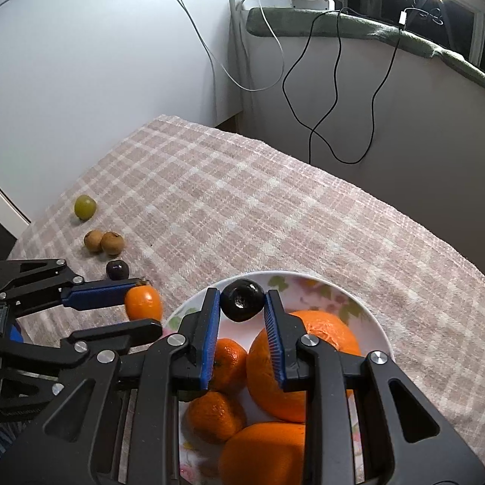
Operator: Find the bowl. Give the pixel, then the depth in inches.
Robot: [370, 320], 5.5 inches
